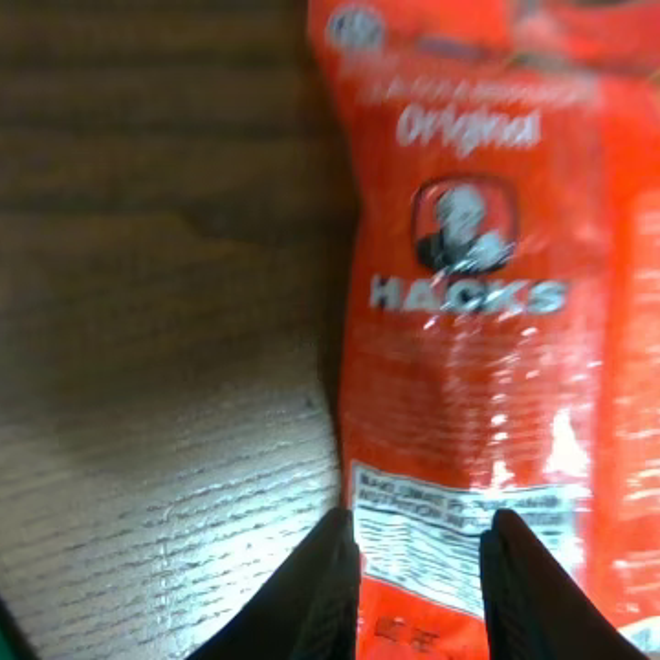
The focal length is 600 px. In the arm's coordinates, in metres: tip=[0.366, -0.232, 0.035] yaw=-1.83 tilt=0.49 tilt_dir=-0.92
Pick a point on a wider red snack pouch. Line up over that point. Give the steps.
Wider red snack pouch: at (583, 138)
Going straight down, the gripper lands at: (379, 502)
Gap right in the picture ≈ 0.036 m
Gap up in the picture ≈ 0.067 m
Picture right, in the arm's axes = (cos(yaw), sin(yaw)) = (cos(-1.83), sin(-1.83)) = (-0.256, -0.967)
Picture up, in the arm's axes = (-sin(yaw), cos(yaw)) = (0.967, -0.256)
Move = gap right × picture right + gap up × picture up = 0.036 × (-0.256, -0.967) + 0.067 × (0.967, -0.256) = (0.056, -0.052) m
New position = tip + move = (0.366, -0.232) + (0.056, -0.052) = (0.422, -0.284) m
Length of the move = √(0.056² + (-0.052)²) = 0.076 m
Lined up before moving (within 0.02 m)? 0.076 ≥ 0.02, so no
